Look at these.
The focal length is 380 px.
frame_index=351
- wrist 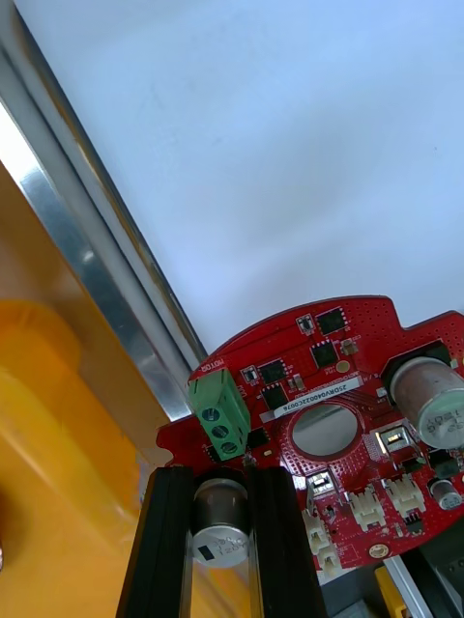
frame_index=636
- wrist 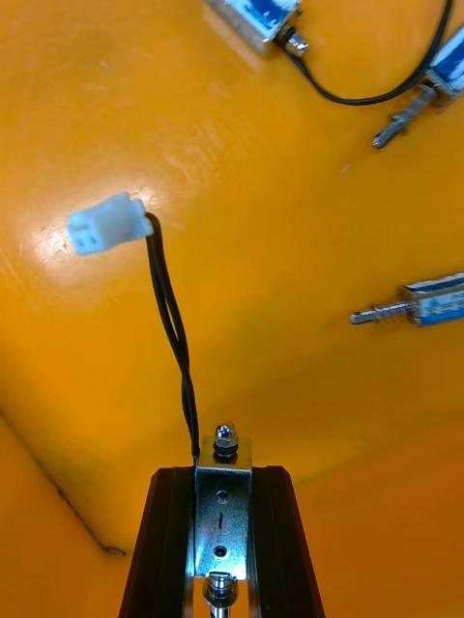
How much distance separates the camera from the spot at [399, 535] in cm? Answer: ~13.8 centimetres
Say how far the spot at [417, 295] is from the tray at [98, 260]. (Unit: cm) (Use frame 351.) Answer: ~15.9 centimetres
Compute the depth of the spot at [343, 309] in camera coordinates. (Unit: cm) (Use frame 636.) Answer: ~15.6 centimetres
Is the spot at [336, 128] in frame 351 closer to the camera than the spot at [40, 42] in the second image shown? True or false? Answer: False
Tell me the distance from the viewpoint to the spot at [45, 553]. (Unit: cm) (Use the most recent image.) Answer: ~16.2 centimetres
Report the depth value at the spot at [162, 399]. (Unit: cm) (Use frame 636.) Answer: ~16.8 centimetres
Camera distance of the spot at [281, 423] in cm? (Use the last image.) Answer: ~17.0 centimetres
